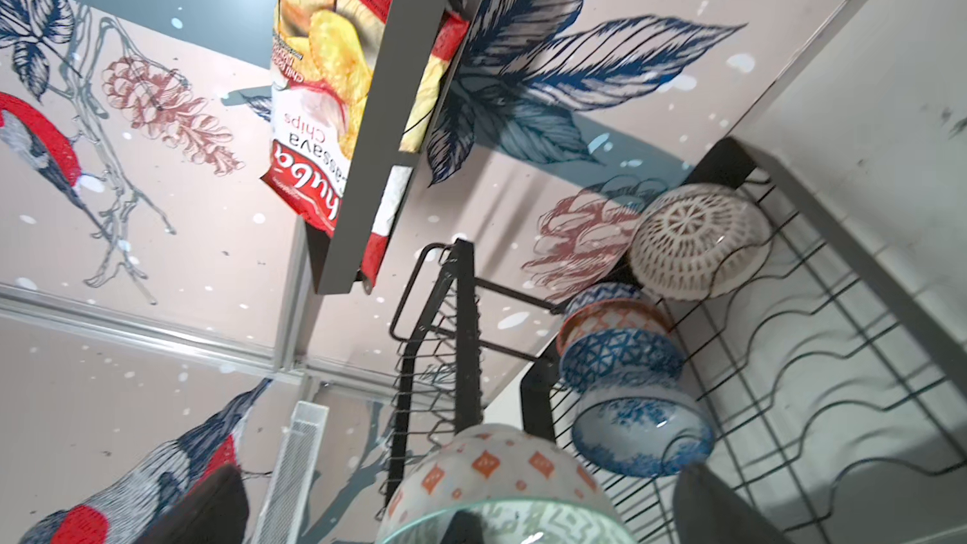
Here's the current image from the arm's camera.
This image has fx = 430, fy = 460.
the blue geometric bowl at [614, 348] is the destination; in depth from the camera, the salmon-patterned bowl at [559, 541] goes farther
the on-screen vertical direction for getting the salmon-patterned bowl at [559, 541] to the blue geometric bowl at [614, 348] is up
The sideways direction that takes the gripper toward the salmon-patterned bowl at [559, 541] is right.
